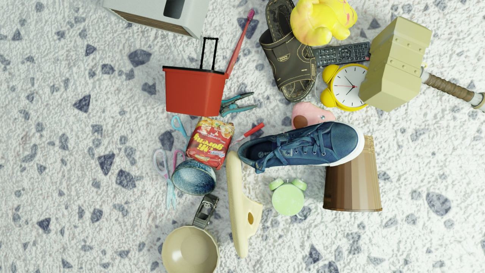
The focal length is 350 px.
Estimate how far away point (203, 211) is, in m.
0.88
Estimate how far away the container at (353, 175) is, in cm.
81.3
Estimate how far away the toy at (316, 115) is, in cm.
85.6
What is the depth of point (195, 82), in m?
0.80
